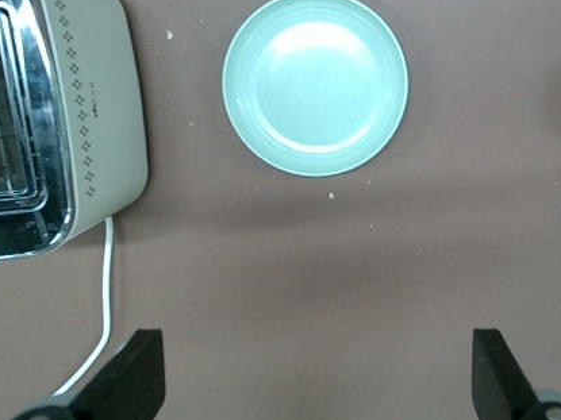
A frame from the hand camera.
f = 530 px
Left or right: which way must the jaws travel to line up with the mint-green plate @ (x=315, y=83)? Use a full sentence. Horizontally, the mint-green plate @ (x=315, y=83) is offset from the gripper to the left.
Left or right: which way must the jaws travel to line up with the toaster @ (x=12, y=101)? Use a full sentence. Horizontally, the toaster @ (x=12, y=101) is offset from the gripper to the left.
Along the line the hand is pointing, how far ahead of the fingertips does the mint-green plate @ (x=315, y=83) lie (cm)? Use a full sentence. The forward offset of the mint-green plate @ (x=315, y=83) from the gripper's fingertips along the approach axis is 43 centimeters.
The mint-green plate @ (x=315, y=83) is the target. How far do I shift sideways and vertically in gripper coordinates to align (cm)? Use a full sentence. The sideways and vertical offset from the gripper's axis to the mint-green plate @ (x=315, y=83) is 3 centimeters to the left and 9 centimeters up.
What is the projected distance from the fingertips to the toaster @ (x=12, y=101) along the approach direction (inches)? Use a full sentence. Along the gripper's pointing direction, the toaster @ (x=12, y=101) lies ahead of the fingertips by 10 inches.
